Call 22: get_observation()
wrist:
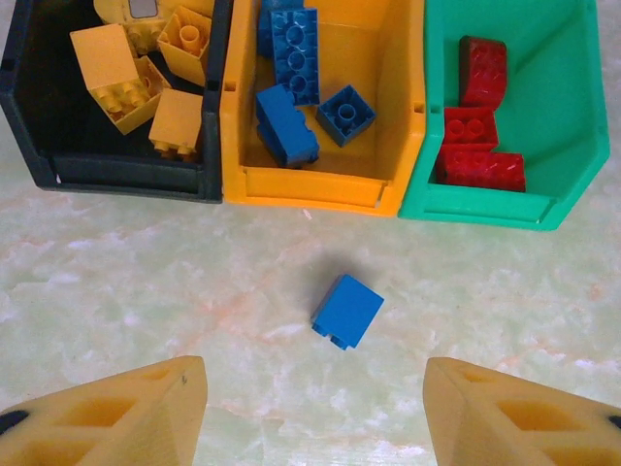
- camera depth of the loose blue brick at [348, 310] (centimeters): 25.2
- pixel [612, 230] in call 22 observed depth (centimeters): 31.7
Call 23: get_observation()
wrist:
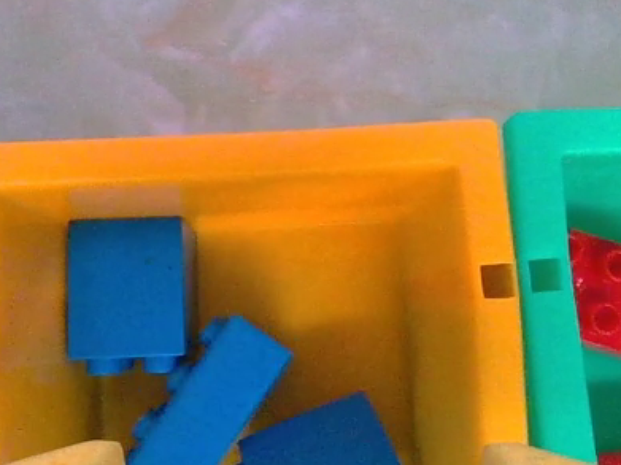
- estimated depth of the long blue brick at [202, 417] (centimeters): 16.6
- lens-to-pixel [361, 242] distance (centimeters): 20.4
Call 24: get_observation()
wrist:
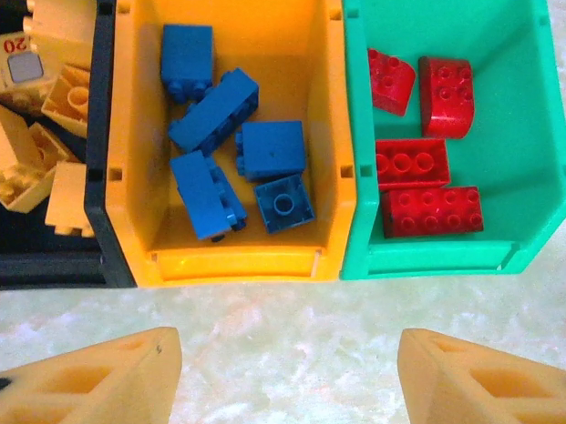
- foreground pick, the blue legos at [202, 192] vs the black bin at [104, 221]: black bin
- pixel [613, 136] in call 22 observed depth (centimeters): 33.3
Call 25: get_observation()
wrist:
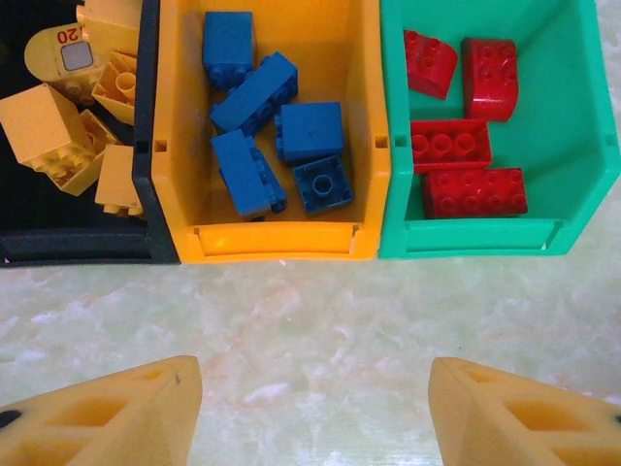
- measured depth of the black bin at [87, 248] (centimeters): 22.7
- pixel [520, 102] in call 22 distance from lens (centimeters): 31.5
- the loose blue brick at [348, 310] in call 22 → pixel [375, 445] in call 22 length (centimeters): 10.3
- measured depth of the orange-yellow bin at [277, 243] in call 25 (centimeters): 22.8
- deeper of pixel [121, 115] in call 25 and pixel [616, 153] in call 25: pixel [121, 115] in call 25
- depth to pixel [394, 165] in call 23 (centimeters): 13.3
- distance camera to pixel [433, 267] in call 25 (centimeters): 26.6
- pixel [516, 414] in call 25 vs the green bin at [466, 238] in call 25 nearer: pixel [516, 414] in call 25
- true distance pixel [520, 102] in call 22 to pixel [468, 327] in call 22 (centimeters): 19.0
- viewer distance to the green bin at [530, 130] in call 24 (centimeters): 20.8
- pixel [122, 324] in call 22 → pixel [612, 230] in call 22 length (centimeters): 39.5
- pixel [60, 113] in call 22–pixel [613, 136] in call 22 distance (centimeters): 44.1
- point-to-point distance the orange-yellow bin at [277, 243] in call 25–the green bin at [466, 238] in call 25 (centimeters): 11.4
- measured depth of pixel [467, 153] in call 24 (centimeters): 26.5
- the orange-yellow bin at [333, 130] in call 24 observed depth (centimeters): 18.4
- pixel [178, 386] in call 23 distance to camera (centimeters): 16.8
